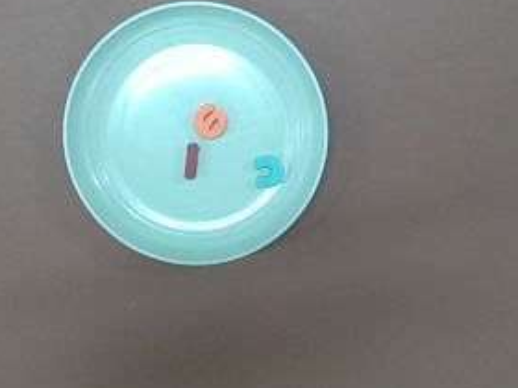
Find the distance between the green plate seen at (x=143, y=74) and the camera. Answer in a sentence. From the lens, the green plate seen at (x=143, y=74) is about 54.9 cm away.
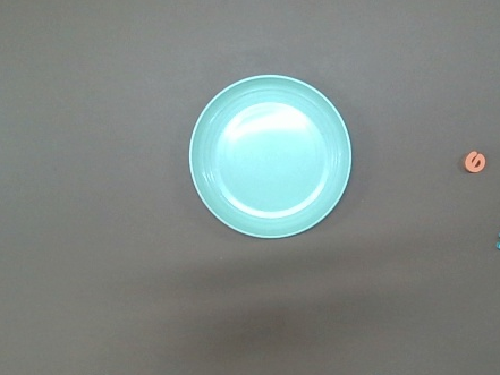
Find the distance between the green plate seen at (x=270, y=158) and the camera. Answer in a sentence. From the lens, the green plate seen at (x=270, y=158) is about 55.3 cm away.
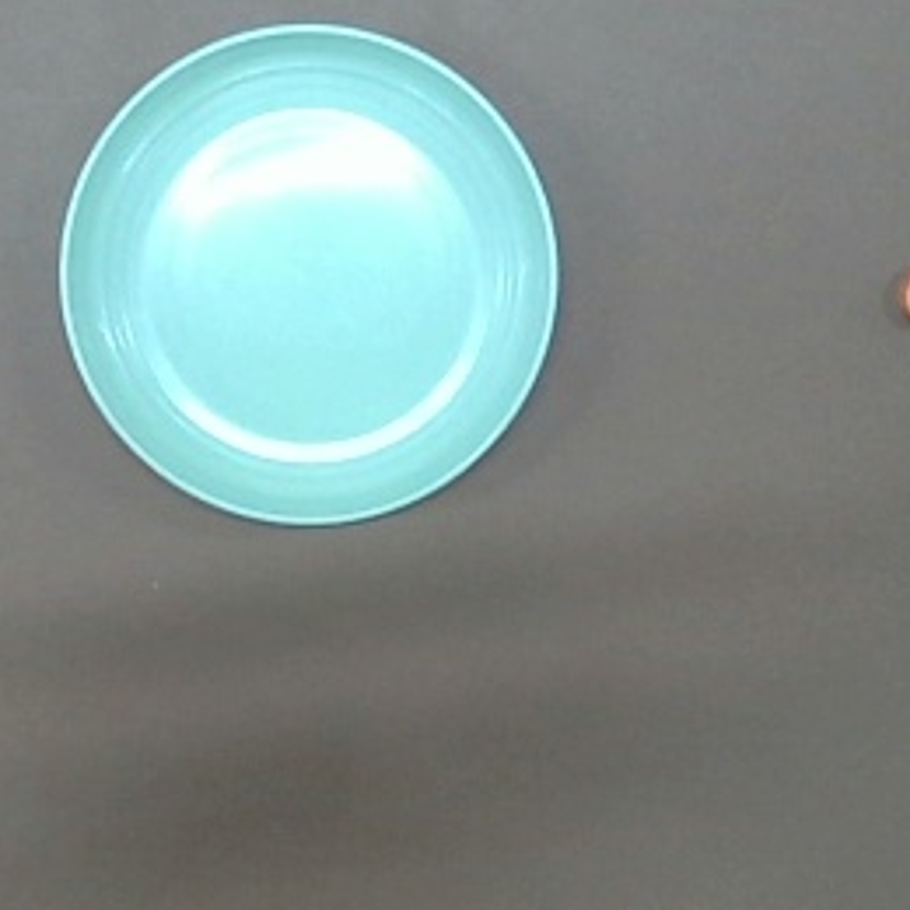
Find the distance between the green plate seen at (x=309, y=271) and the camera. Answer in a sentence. From the lens, the green plate seen at (x=309, y=271) is about 55.6 cm away.
